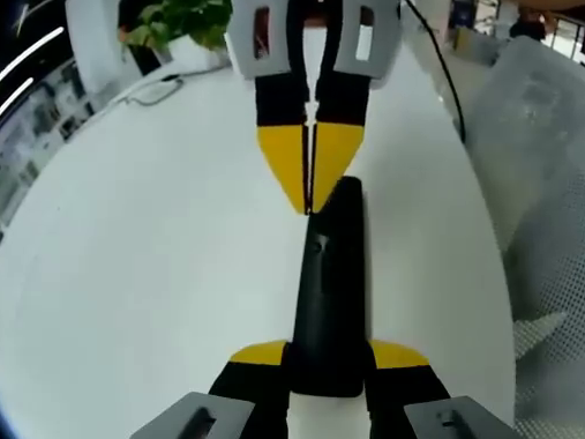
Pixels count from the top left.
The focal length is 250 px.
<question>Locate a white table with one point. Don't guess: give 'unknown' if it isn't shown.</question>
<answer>column 145, row 268</answer>
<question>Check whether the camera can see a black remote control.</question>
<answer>yes</answer>
